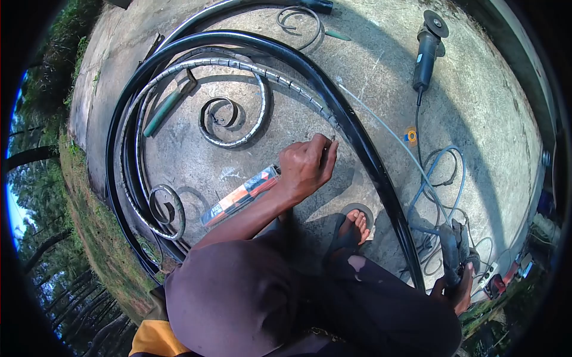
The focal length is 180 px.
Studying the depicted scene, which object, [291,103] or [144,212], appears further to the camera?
[144,212]

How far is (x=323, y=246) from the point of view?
1.757 feet

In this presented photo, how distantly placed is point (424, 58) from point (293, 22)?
388 millimetres

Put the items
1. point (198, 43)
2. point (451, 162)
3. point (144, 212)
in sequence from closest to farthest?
point (198, 43), point (451, 162), point (144, 212)

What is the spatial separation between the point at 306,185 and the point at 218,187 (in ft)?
1.070

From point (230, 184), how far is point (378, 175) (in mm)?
393

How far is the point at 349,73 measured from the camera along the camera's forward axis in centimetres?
41.0

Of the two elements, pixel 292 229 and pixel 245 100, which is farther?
pixel 292 229

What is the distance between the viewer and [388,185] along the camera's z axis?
36.5 cm

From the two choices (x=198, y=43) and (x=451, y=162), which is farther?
(x=451, y=162)

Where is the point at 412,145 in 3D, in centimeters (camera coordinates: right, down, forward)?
(35.4, -8.7, 43.3)

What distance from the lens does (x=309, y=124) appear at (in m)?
0.454

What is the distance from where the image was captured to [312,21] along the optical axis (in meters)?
0.380

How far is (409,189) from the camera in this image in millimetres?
467

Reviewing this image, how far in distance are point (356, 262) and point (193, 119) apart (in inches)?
23.13

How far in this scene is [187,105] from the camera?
47.2 cm

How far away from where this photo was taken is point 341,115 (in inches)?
13.70

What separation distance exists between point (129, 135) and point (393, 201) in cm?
86.5

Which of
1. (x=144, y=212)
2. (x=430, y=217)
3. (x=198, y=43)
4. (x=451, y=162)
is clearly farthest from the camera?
(x=144, y=212)

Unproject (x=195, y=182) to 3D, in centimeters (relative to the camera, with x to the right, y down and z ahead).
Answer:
(-29.1, 2.3, 52.3)

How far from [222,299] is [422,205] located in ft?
2.009

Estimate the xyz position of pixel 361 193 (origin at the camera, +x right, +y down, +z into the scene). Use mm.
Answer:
(204, 50, 482)

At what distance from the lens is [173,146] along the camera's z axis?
0.506m
